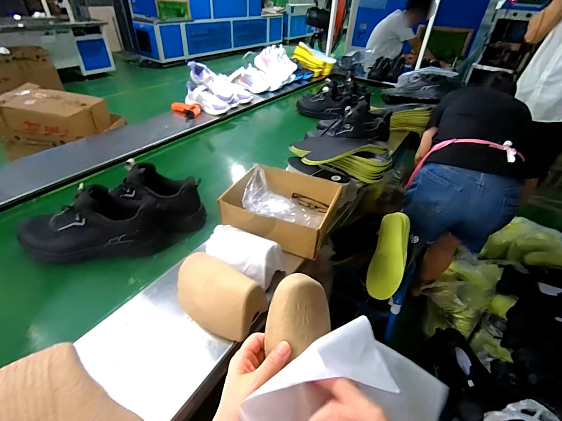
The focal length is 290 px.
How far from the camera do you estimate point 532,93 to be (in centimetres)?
140.8

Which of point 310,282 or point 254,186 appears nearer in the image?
point 310,282

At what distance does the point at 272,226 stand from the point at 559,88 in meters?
1.553

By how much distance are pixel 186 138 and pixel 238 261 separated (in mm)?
832

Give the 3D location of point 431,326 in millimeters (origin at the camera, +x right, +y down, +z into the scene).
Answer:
(659, 509, 1263)

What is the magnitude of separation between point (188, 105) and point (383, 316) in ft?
4.041

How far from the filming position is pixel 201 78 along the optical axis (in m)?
1.361

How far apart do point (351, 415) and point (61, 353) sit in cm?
38.8

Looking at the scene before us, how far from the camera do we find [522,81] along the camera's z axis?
148.2cm

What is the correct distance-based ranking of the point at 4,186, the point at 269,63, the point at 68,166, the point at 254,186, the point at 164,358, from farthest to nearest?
the point at 269,63 → the point at 68,166 → the point at 4,186 → the point at 254,186 → the point at 164,358

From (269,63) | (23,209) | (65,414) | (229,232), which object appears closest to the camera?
(65,414)

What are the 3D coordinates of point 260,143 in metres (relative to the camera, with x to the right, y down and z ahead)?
(-0.129, -0.424, 1.831)

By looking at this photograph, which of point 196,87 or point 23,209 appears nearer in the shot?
point 23,209

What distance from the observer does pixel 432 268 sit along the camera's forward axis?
4.335 feet

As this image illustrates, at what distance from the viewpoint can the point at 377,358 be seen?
15.44 inches

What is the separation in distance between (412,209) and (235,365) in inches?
35.42

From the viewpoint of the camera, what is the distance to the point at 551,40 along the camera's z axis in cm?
135.1

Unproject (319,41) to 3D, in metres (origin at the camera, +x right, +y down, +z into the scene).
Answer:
(0.302, -1.322, 2.247)

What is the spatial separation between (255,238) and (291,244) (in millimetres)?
101

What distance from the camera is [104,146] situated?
1.271 m

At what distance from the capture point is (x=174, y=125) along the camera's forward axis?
4.181 ft

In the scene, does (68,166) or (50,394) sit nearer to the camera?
(50,394)

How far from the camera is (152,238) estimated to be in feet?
2.405
